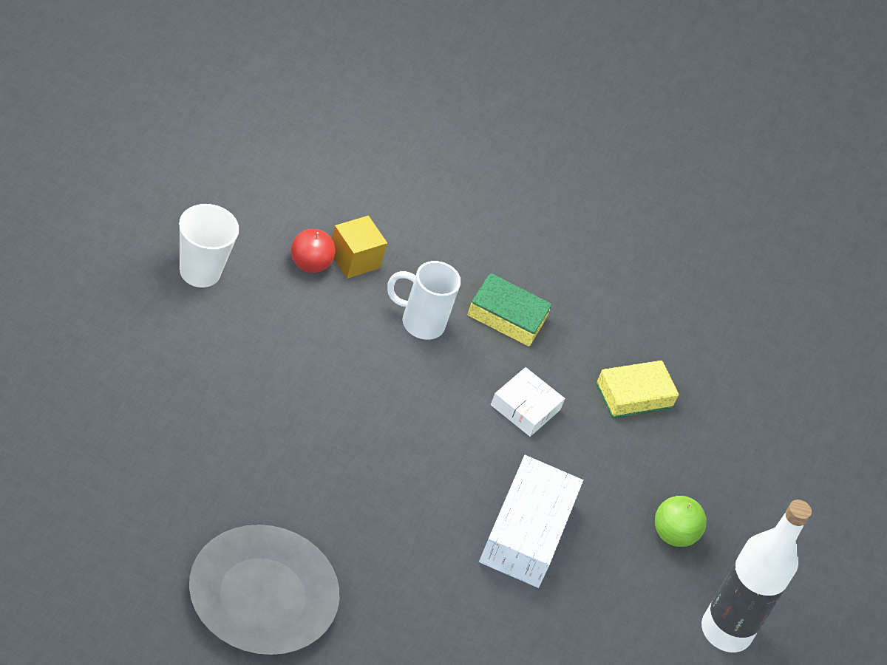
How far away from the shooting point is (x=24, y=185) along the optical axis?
3.206 m

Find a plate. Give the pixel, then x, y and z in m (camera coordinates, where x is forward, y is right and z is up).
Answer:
(264, 590), at (2.841, -0.241, -0.347)

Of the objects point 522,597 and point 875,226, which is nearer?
point 522,597

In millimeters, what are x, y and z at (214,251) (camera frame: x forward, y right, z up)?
(3076, -333, 118)

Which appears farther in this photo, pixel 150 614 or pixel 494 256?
pixel 494 256

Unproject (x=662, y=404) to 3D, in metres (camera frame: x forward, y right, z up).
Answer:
(3.183, 0.330, -0.109)

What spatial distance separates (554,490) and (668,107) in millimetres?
922

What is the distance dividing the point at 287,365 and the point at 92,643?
1.816ft

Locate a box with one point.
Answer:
(531,521)

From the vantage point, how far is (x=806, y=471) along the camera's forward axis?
10.447ft

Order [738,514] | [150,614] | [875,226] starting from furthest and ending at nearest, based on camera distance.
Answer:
[875,226] → [738,514] → [150,614]

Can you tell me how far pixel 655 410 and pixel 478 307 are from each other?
1.016ft

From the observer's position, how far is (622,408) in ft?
10.340

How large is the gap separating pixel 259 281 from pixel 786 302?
0.856 metres

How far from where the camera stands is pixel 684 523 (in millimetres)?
2993

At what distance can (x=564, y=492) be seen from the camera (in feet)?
9.783

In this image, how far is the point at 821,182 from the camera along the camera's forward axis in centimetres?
359.6

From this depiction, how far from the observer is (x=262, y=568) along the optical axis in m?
2.862

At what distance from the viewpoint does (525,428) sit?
3107mm
